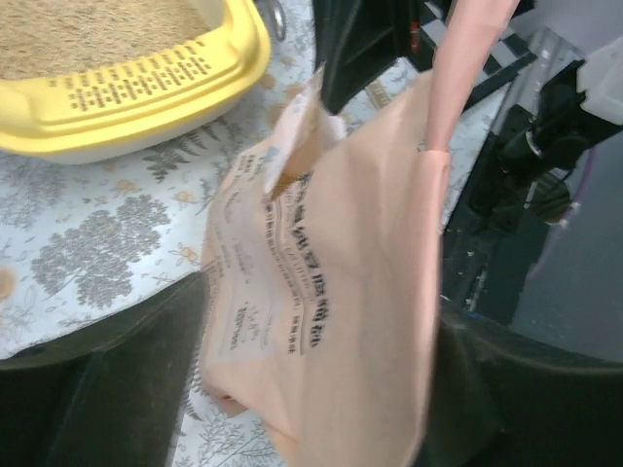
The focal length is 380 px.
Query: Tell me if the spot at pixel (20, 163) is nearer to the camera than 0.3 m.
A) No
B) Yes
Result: A
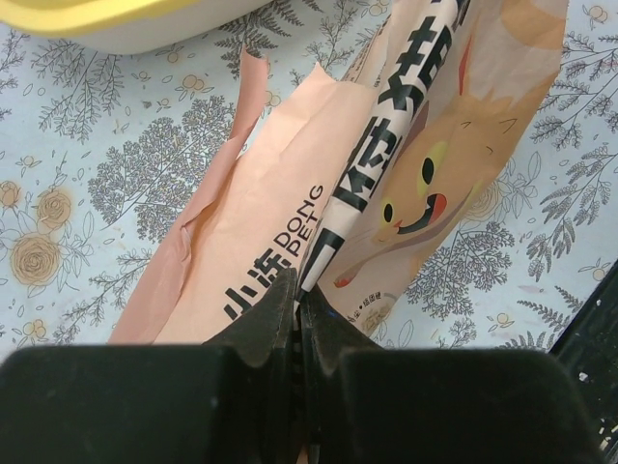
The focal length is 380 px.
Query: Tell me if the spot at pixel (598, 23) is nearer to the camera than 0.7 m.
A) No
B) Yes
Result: B
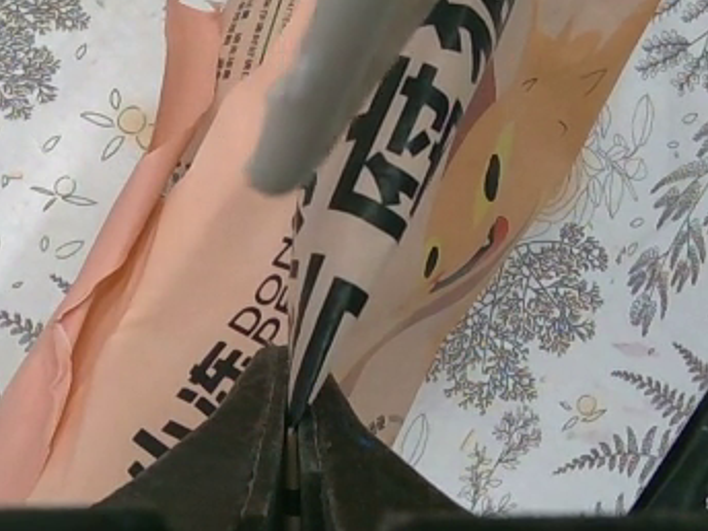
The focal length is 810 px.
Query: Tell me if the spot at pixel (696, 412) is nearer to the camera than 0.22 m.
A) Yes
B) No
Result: B
